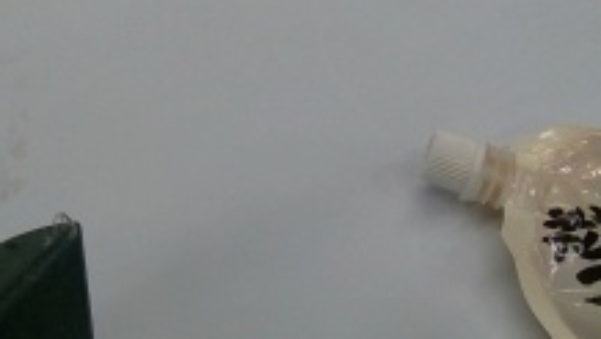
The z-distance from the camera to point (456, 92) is 24.3 cm.
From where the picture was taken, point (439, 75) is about 25.1 cm away.
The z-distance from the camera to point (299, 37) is 27.9 cm.
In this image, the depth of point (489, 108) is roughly 23.4 cm.
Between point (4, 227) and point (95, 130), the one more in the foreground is point (4, 227).
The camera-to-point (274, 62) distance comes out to 26.8 cm.
